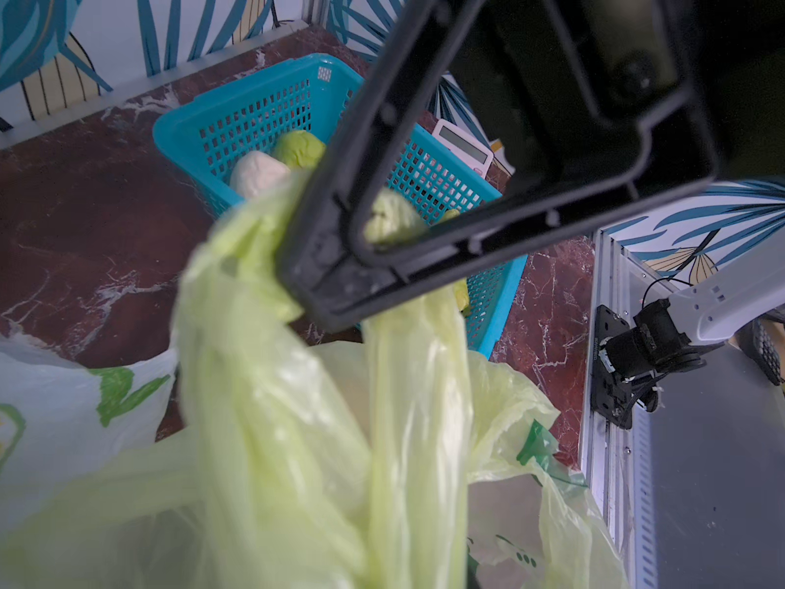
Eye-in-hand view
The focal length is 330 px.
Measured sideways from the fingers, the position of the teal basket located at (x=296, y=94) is 14.6 cm left.
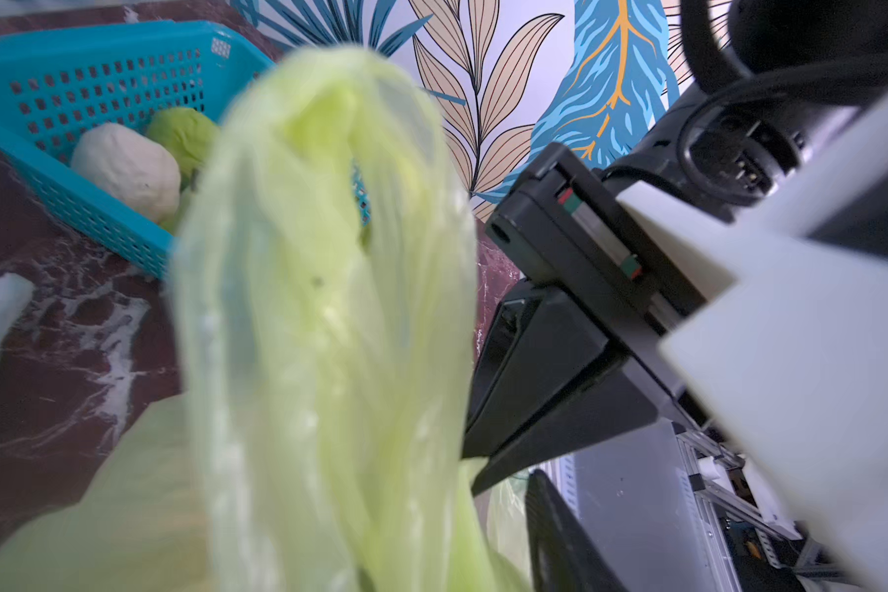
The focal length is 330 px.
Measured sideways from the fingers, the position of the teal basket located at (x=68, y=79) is 29.9 cm left.
